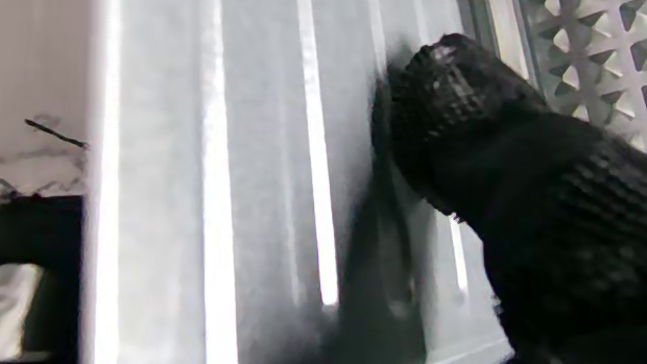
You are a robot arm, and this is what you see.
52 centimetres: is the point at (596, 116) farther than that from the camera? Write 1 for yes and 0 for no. 0
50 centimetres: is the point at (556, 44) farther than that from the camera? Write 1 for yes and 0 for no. 0
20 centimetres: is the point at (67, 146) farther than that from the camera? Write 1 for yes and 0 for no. 0
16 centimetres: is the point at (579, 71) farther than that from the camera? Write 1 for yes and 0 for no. 1
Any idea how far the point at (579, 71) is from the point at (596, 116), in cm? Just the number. 2.5
